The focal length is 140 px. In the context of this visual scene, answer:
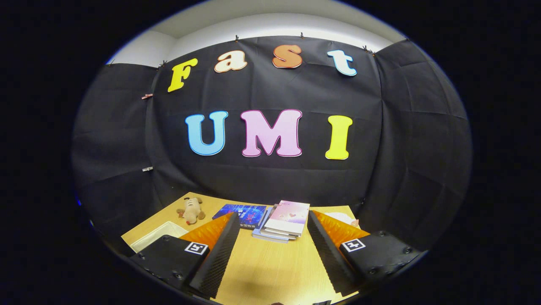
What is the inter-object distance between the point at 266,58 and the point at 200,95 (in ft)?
1.772

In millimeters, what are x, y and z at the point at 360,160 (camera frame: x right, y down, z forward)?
(577, 18, 800)

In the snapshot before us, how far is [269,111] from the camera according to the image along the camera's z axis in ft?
2.538

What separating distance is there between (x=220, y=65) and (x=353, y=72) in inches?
37.15

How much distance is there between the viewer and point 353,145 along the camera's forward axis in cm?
78.3

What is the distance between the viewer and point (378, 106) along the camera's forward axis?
0.708m

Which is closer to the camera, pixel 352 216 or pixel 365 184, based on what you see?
pixel 352 216

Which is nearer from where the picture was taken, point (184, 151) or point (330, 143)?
point (330, 143)

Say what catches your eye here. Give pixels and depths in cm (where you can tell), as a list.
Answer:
- blue book (243, 213): 62.8 cm
- wooden table (270, 267)
- small plush toy (192, 210): 61.8 cm

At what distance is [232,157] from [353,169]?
2.620ft

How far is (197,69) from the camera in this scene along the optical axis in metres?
0.727

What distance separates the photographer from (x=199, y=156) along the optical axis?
0.880 meters

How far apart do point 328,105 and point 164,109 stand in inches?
49.38

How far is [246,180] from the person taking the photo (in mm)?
878

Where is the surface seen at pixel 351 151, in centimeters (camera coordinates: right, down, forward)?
(49.4, -4.5, 79.4)

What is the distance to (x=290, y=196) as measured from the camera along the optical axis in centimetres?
87.7

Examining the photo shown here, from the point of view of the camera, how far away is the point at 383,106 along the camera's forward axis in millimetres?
689

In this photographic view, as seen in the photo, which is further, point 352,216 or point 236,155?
point 236,155
